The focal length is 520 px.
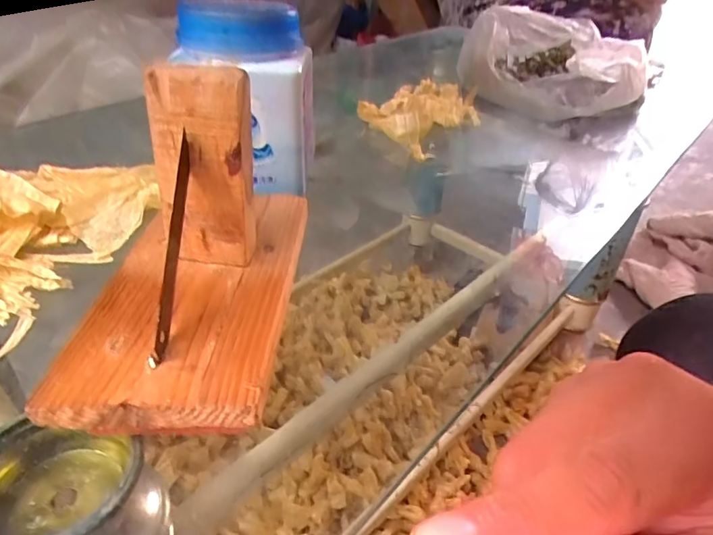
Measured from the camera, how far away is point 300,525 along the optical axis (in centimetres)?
58.8

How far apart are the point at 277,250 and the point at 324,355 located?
50.6 cm

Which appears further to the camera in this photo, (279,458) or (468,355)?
(468,355)

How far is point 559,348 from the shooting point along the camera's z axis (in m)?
0.895

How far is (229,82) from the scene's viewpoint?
223 millimetres

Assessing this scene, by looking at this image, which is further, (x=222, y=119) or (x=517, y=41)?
(x=517, y=41)

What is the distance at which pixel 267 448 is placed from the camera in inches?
13.07

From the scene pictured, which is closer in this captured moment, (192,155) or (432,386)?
(192,155)

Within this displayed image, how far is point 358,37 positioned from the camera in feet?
5.767

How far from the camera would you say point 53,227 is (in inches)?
13.56

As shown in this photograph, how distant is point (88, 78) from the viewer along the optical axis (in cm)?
120.9

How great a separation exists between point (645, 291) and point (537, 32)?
676 millimetres

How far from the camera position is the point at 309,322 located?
81.5 centimetres

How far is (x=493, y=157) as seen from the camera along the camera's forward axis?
1.954ft

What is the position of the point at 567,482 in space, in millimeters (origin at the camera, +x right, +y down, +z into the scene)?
(48, 49, 118)

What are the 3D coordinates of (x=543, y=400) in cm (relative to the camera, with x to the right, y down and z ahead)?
(29.5, 21.0, 81.8)

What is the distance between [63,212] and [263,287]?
176 millimetres

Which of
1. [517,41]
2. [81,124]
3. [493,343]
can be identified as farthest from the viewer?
[493,343]

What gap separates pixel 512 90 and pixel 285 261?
396 mm

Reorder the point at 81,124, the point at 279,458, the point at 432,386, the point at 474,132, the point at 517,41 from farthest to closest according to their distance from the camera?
the point at 432,386 → the point at 517,41 → the point at 474,132 → the point at 81,124 → the point at 279,458

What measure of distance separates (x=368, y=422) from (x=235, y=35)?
0.490 m

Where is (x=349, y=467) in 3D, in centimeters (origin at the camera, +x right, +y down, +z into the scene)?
(-0.9, 25.1, 65.0)

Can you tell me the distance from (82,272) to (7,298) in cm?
4.4
